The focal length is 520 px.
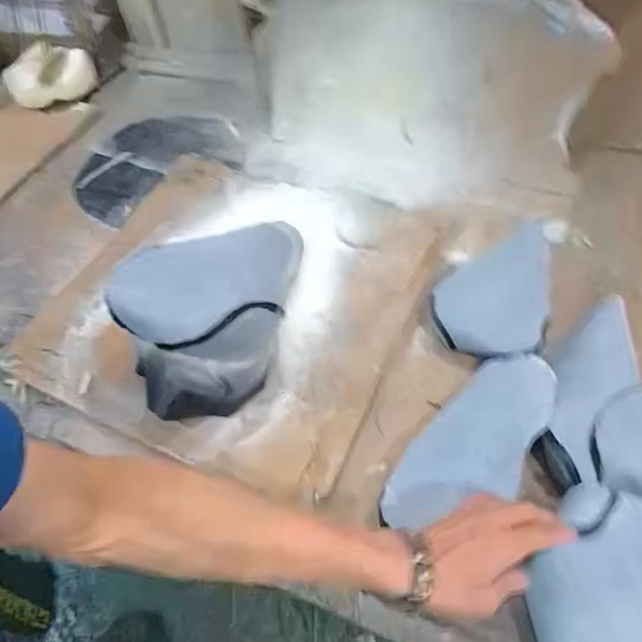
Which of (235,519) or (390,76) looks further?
(390,76)

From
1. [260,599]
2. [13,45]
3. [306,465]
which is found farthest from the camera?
[13,45]

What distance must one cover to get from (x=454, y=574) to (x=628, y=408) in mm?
370

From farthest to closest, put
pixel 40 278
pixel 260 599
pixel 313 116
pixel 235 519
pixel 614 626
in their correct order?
pixel 260 599 > pixel 313 116 > pixel 40 278 > pixel 614 626 > pixel 235 519

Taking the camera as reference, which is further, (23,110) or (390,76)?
(23,110)

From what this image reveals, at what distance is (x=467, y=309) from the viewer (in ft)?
2.352

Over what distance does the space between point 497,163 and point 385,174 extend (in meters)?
0.222

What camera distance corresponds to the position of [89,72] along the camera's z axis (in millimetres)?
1286

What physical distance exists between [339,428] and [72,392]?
413 mm

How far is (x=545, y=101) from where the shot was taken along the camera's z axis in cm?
92.2

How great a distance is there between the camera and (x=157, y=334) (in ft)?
1.965

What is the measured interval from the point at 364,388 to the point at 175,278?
28.7 centimetres

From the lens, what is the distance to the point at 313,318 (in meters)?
0.778

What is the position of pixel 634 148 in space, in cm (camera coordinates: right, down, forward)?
(64.9, -35.7, 106.9)

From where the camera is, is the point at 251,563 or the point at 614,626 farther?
the point at 614,626

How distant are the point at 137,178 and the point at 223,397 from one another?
62.1 centimetres

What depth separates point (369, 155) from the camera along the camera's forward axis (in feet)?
3.511

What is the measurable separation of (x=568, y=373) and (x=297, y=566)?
458 mm

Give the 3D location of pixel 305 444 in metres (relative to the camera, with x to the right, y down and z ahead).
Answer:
(-0.020, 0.156, 0.653)

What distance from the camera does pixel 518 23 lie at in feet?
2.555

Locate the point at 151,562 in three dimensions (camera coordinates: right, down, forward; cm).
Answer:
(-11.9, 17.0, 36.3)

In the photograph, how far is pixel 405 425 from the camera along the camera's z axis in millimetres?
672

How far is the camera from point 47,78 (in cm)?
123.7
